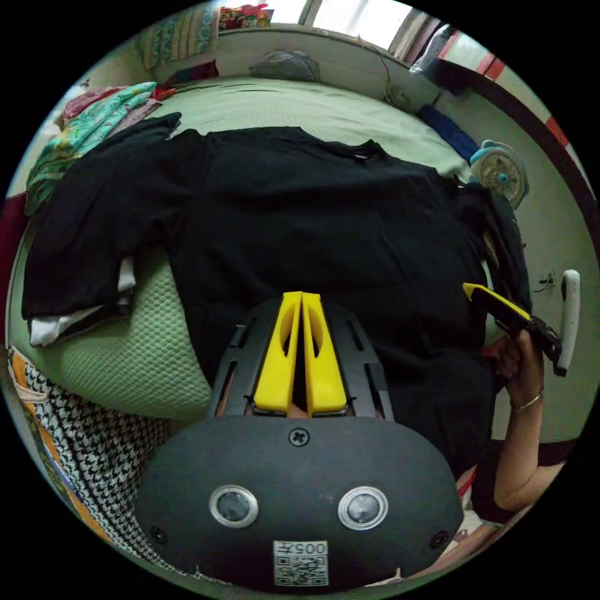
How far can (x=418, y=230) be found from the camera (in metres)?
0.24

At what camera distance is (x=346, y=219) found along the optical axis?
8.40 inches

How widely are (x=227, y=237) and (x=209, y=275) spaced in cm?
4.9

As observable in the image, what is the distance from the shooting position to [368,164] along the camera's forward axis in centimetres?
25.3

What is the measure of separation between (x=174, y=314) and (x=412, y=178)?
0.46 metres

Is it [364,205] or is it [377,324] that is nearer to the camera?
[377,324]

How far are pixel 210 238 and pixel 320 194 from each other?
0.15m

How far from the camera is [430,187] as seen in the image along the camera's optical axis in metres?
0.27

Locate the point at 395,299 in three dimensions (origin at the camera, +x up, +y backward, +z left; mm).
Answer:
(7, -201, -113)

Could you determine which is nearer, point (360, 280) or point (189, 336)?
point (189, 336)

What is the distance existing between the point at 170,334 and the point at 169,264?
8.0 centimetres

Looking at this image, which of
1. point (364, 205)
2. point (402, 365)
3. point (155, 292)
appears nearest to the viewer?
point (155, 292)

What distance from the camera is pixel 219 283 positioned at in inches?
6.80

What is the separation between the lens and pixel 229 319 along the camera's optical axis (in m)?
0.17

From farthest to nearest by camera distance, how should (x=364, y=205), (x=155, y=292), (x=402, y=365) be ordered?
(x=364, y=205) → (x=402, y=365) → (x=155, y=292)

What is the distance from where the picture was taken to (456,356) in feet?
0.69

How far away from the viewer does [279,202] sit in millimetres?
198

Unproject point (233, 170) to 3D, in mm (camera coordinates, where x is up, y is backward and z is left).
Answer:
(184, -188, 97)

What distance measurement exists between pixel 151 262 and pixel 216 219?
0.10 meters

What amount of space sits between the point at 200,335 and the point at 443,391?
319 mm

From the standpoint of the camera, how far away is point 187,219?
168 millimetres

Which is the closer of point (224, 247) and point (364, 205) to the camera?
point (224, 247)

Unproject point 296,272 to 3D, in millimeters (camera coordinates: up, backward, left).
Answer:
(36, -189, 8)
